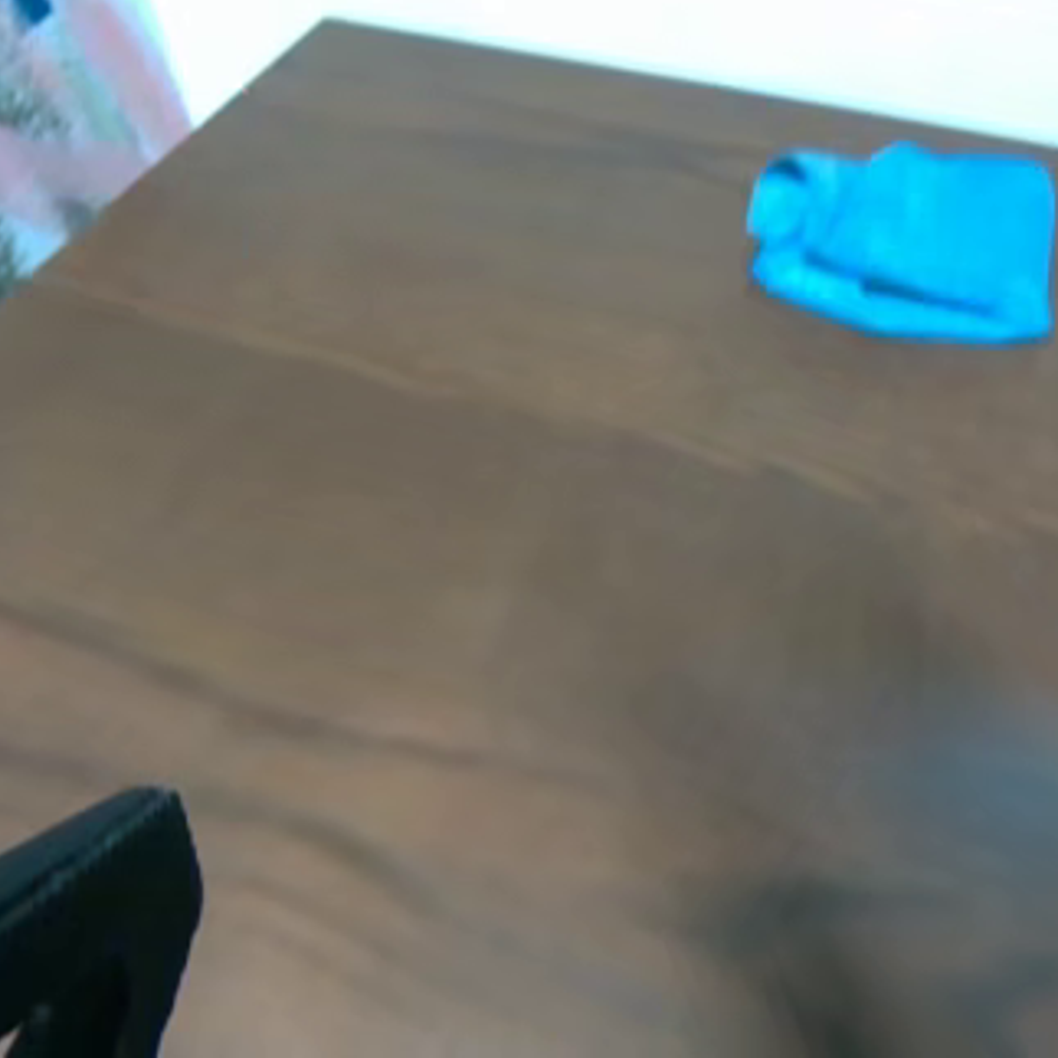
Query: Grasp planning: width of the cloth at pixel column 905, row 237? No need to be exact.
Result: 17 centimeters.
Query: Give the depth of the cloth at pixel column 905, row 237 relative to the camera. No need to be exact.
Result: 60 centimeters.
